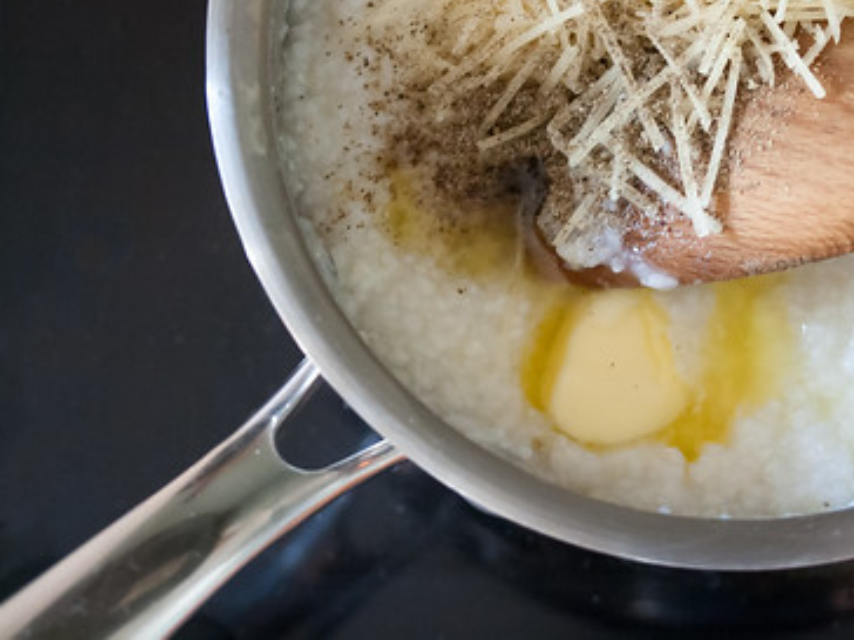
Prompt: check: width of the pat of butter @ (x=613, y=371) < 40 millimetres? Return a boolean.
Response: true

